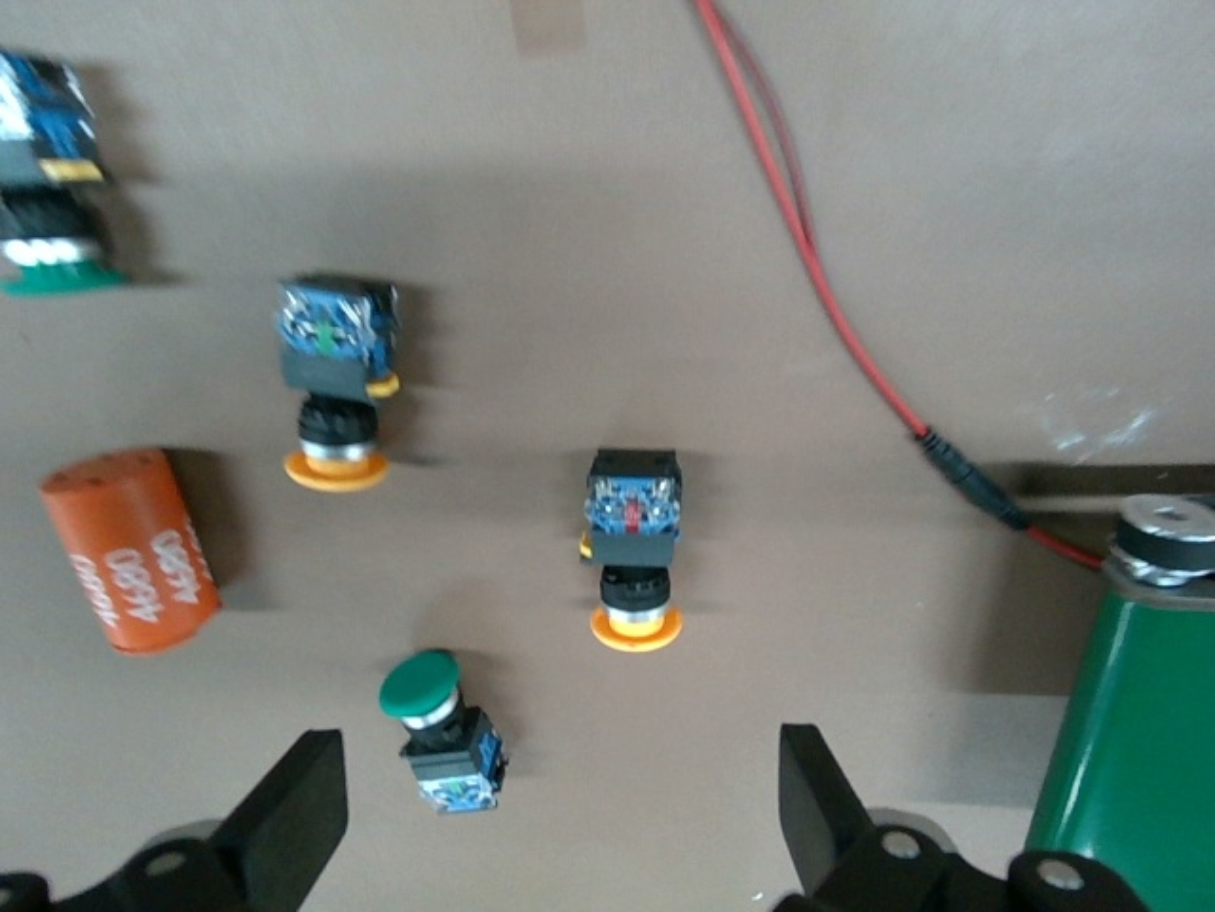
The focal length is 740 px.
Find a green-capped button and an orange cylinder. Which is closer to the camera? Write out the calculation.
Green-capped button: at (424, 679), depth ≈ 33.8 cm
Orange cylinder: at (116, 504), depth ≈ 29.4 cm
Comparison: 29.4 < 33.8
Closer to the camera: orange cylinder
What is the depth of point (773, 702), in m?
0.35
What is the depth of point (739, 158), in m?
0.25
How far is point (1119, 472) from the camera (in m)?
0.28
